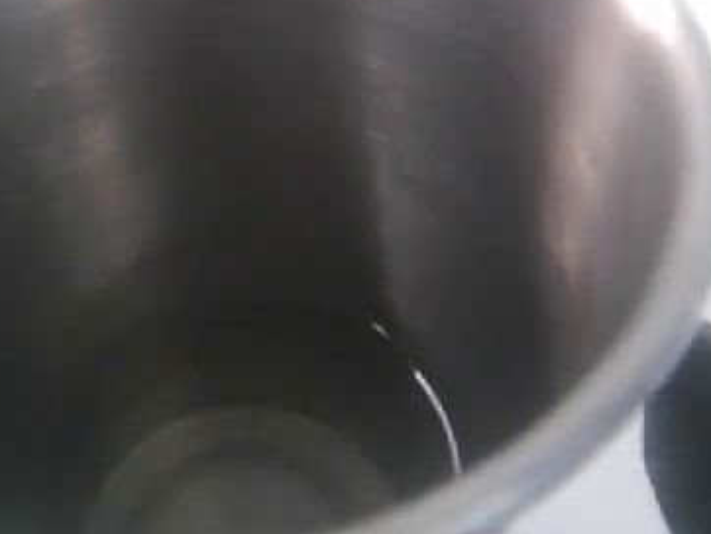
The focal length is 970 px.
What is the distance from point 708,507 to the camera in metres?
0.115

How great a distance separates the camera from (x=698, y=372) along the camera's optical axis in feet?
0.376

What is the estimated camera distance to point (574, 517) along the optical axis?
17.6 cm

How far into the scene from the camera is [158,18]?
0.117 metres

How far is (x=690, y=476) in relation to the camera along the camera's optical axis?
118mm

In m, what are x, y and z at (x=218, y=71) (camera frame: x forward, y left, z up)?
(0.125, 0.018, 0.026)

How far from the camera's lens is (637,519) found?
175 mm

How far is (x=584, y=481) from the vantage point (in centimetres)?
17.9

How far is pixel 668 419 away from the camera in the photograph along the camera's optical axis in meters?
0.123
